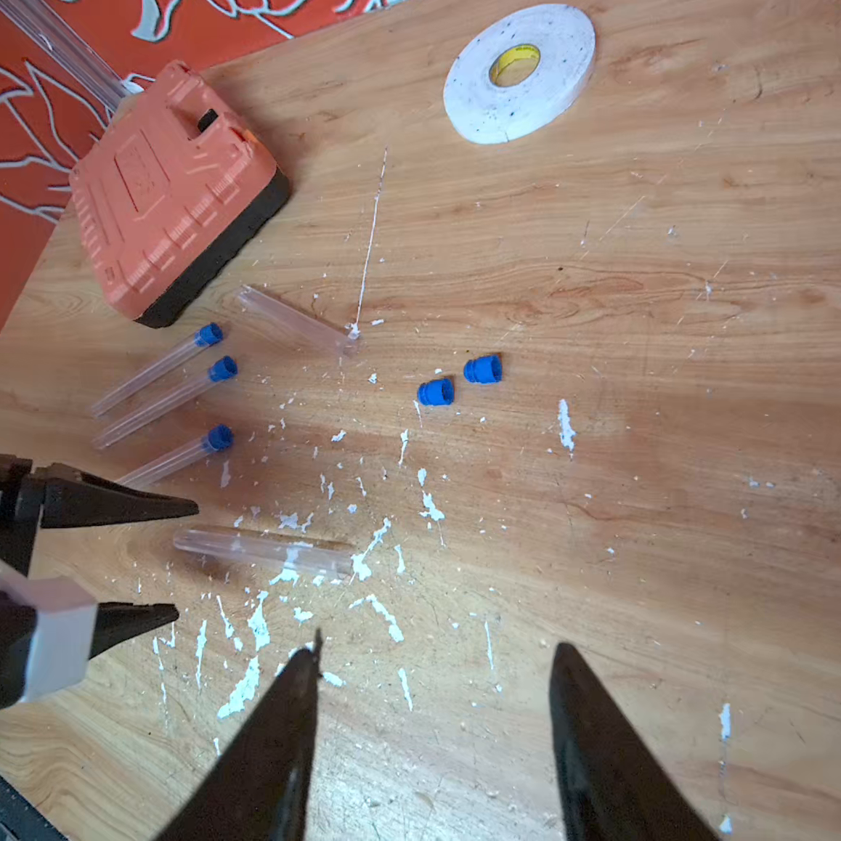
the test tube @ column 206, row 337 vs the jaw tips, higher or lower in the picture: higher
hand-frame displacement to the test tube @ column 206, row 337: left: 8.0 inches, then down: 2.3 inches, then forward: 13.2 inches
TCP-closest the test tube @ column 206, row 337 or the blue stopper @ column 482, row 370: blue stopper
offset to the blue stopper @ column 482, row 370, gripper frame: right: 1.0 inches, then down: 1.3 inches, then forward: 8.2 inches
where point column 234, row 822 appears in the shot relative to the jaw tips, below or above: below
